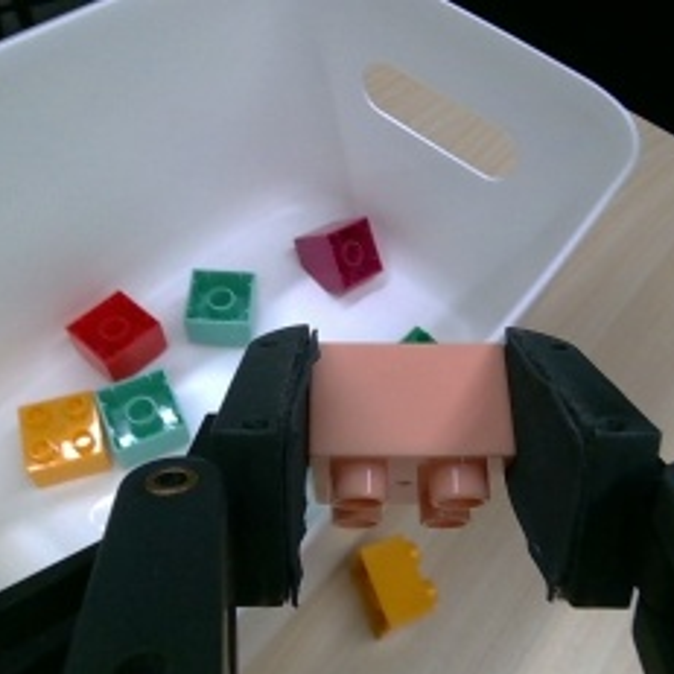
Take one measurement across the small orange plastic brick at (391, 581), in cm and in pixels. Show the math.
Actual size ≈ 3.1 cm
Edge pixels: (376, 544), (409, 622)
Size in pixels = √((409 − 376)² + (622 − 544)²) = 85 px
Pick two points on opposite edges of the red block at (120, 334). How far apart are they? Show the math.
Actual size ≈ 3.3 cm
Edge pixels: (89, 358), (147, 315)
Size in pixels = √((147 − 89)² + (358 − 315)²) = 72 px
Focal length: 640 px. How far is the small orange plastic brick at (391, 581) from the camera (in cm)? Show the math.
Distance = focal length × actual size ÷ size in pixels = 640 × 3.1 ÷ 85 = 23.3 cm
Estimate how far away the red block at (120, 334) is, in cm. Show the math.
Distance = focal length × actual size ÷ size in pixels = 640 × 3.3 ÷ 72 = 29.3 cm
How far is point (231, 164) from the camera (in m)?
0.32
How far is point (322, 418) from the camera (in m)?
0.09
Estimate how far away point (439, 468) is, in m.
0.09
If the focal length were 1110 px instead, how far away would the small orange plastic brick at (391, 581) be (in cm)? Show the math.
Distance = focal length × actual size ÷ size in pixels = 1110 × 3.1 ÷ 85 = 40.5 cm
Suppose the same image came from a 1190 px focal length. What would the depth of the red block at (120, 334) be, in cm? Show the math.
Distance = focal length × actual size ÷ size in pixels = 1190 × 3.3 ÷ 72 = 54.5 cm
